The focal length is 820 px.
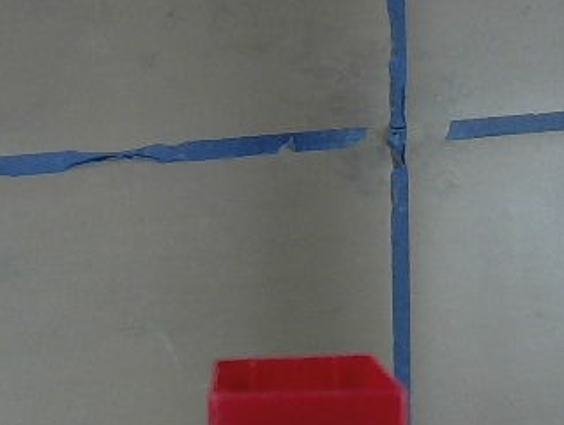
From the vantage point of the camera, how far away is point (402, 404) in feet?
0.441

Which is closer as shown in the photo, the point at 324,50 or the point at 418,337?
the point at 324,50

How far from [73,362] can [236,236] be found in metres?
0.102

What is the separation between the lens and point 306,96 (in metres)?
0.410

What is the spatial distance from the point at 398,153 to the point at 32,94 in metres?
0.186

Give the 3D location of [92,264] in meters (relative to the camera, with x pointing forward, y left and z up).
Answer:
(0.399, 0.093, -0.026)

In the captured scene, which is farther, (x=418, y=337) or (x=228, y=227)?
(x=418, y=337)

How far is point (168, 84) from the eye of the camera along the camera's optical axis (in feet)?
1.280

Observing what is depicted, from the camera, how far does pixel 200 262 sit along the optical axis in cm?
41.4

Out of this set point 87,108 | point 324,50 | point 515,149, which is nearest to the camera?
point 87,108

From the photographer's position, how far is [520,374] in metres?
0.478

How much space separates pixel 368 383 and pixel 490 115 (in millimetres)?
324

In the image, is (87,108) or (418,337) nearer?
(87,108)

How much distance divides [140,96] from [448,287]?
0.643 feet

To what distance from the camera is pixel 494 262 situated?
45.8cm

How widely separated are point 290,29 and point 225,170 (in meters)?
0.076

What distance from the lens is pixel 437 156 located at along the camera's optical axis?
436 millimetres

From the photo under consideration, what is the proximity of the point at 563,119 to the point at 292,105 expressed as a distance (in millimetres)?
152

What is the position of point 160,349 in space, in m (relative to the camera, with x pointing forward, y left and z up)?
(0.417, 0.062, -0.070)

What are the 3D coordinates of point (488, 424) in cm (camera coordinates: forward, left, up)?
(47.9, -11.8, -12.0)

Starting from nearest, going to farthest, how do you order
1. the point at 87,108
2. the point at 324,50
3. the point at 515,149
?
the point at 87,108 → the point at 324,50 → the point at 515,149

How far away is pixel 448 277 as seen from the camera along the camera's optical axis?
45.3cm

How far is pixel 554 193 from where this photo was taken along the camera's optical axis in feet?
1.507
